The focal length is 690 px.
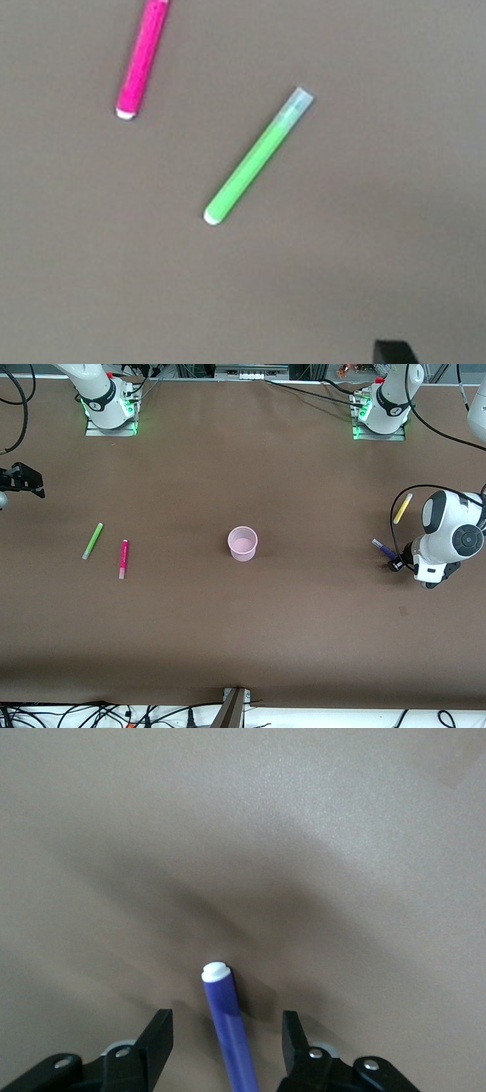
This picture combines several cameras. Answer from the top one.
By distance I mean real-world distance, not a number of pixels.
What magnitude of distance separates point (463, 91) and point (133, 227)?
0.947ft

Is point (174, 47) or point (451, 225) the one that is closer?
point (174, 47)

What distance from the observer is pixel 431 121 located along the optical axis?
0.552 metres

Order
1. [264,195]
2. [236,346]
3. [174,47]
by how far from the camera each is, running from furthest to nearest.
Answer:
1. [236,346]
2. [264,195]
3. [174,47]

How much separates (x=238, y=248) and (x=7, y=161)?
203mm

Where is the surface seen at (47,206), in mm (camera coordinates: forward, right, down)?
(575, -163, 19)

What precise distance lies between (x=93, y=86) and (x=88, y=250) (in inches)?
5.50

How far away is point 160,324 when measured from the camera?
0.605 metres

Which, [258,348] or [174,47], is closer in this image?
[174,47]

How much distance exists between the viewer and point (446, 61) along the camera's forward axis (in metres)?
0.538

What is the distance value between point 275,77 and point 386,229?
156mm

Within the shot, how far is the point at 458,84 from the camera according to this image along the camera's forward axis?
0.544 m

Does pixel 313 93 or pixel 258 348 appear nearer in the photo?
pixel 313 93

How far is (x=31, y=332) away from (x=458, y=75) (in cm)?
41.7

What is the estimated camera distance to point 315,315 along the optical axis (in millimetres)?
601

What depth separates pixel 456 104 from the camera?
1.799 feet

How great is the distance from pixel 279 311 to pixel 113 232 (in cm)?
15.5

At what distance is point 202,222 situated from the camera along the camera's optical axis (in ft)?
1.895

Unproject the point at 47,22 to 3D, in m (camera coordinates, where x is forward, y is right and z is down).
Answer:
(0.531, -0.154, -0.126)

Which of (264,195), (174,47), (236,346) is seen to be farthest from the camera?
(236,346)

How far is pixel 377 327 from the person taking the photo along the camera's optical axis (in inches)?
23.78

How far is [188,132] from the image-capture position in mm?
556

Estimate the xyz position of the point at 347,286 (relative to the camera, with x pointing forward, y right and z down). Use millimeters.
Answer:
(593, 87, 86)
